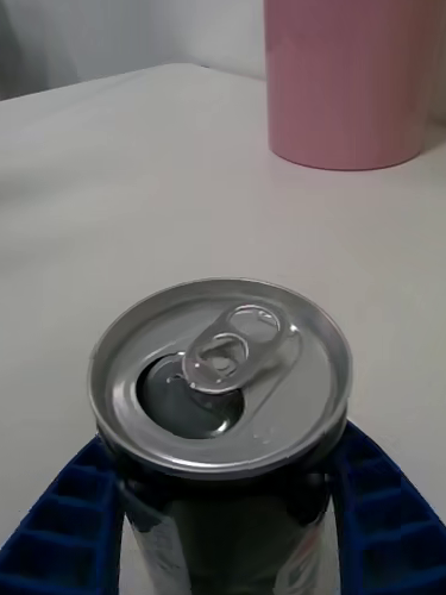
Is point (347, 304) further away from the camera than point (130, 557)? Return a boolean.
true
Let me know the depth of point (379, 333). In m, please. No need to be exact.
0.24
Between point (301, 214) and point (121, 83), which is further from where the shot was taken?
point (121, 83)
